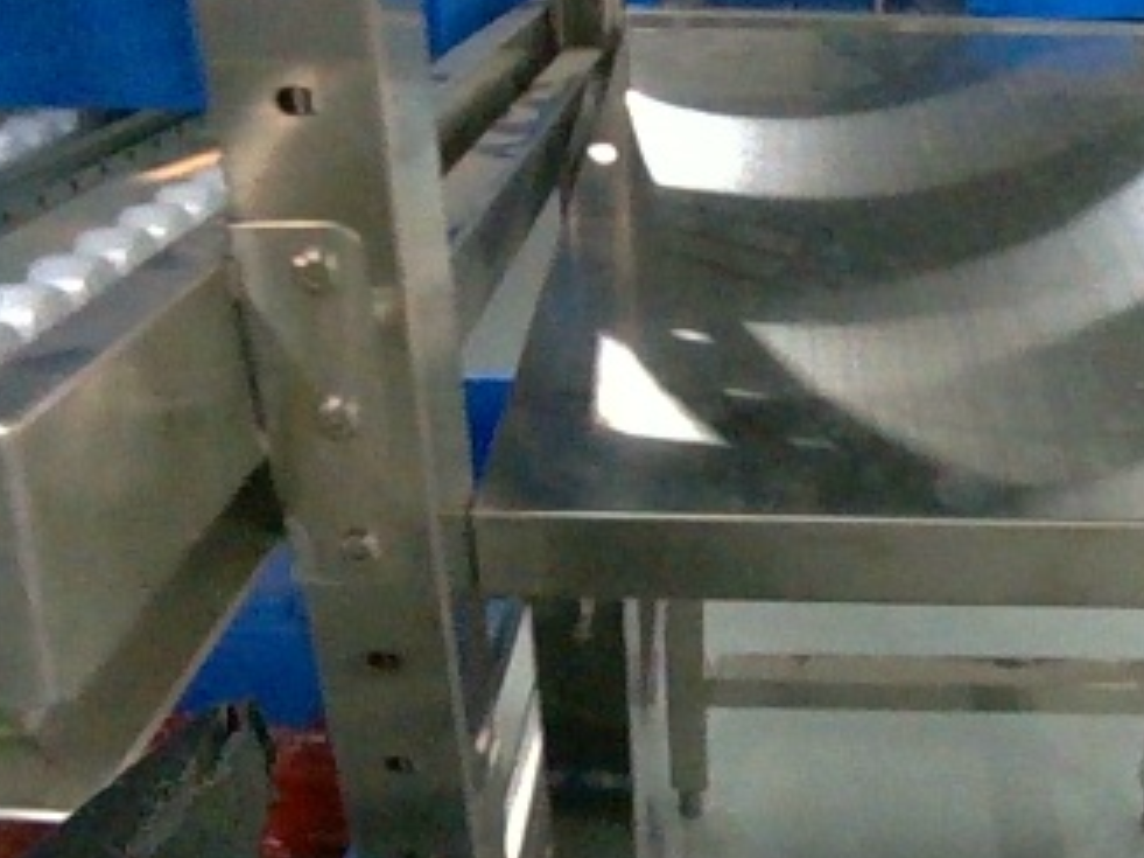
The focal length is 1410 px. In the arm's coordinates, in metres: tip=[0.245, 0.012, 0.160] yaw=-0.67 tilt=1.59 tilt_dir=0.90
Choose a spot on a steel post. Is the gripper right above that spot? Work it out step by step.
Steel post: at (341, 432)
Where the gripper would land: below the picture
Error right in the picture ≈ -0.120 m
Error up in the picture ≈ 0.294 m
Picture right, in the arm's axes = (cos(yaw), sin(yaw)) = (cos(-0.67), sin(-0.67)) = (0.784, -0.621)
Picture up, in the arm's axes = (-sin(yaw), cos(yaw)) = (0.621, 0.784)
Move = error right · picture right + error up · picture up = -0.120 · (0.784, -0.621) + 0.294 · (0.621, 0.784) = (0.088, 0.305) m
Goal = tip + move = (0.245, 0.012) + (0.088, 0.305) = (0.333, 0.317) m
Length of the move = √(0.088² + 0.305²) = 0.317 m
Lined up (within 0.02 m)? 0.317 ≥ 0.02, so no
